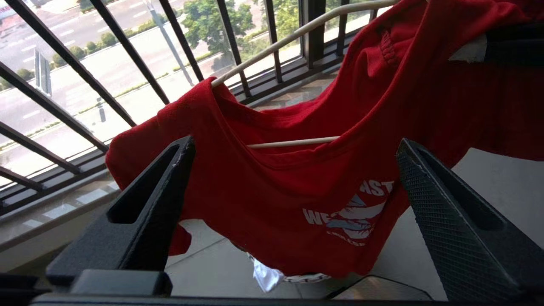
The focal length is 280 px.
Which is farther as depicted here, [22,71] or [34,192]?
[34,192]

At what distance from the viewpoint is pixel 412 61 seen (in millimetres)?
170

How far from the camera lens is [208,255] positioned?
1017mm

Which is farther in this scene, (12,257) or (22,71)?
(12,257)

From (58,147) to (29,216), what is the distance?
0.826 ft

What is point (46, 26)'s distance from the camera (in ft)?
1.953

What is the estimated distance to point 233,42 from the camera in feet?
2.600

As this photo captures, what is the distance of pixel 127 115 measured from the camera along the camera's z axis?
33.02 inches

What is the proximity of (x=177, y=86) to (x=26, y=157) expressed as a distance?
51.4cm

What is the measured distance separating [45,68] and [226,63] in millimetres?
461

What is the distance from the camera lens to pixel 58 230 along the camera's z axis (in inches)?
36.39

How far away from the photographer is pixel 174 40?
28.95 inches

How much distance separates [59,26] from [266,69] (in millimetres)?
577

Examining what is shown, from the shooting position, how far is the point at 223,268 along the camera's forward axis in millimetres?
991

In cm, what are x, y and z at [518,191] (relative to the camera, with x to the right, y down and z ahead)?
(94.5, 14.2, 104.4)

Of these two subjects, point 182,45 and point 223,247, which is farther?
point 223,247

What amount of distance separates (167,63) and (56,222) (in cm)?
63.6

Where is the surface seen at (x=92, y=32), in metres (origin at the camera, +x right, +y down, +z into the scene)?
(-0.421, -0.287, 0.642)

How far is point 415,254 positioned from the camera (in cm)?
95.6

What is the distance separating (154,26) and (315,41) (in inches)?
20.33

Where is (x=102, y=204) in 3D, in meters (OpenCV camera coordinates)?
(-0.561, 0.163, 0.907)
